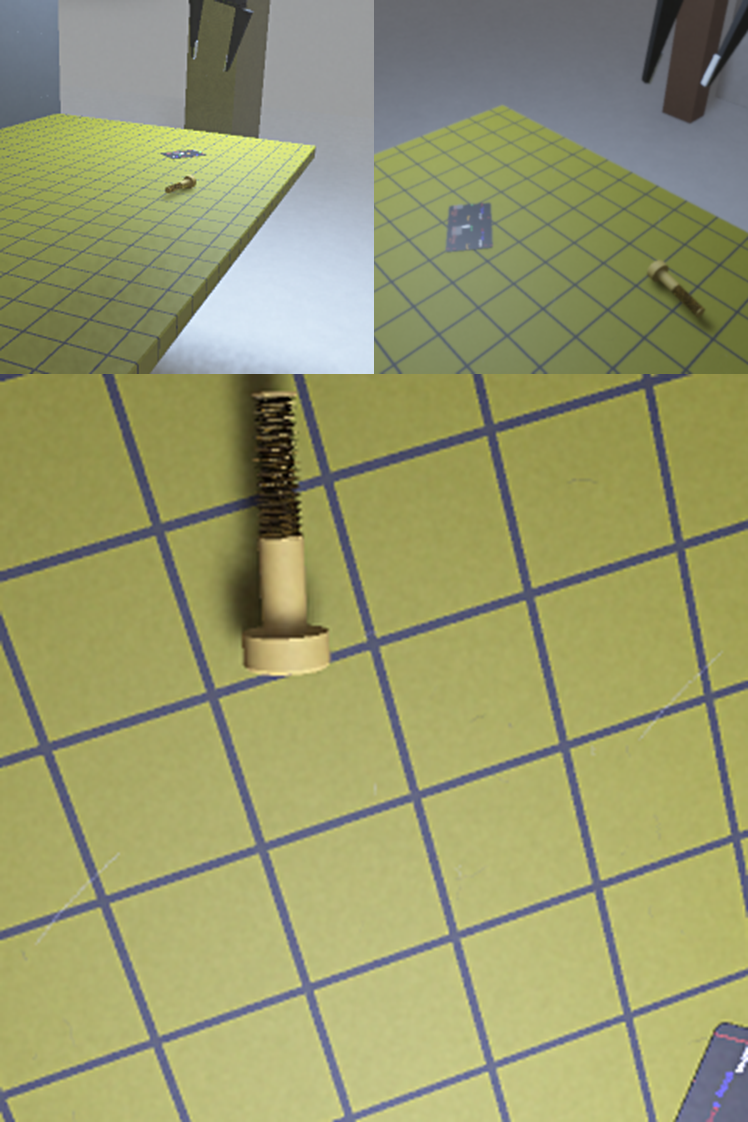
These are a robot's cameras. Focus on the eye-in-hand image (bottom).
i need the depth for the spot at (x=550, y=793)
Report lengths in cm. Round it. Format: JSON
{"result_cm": 36}
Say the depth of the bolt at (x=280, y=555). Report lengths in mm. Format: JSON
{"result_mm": 304}
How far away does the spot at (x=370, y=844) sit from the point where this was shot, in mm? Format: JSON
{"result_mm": 347}
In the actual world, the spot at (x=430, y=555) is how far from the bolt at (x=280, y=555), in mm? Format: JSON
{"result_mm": 47}
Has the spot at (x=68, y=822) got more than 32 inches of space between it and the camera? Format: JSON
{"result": false}
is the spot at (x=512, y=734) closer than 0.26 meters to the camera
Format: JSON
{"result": false}
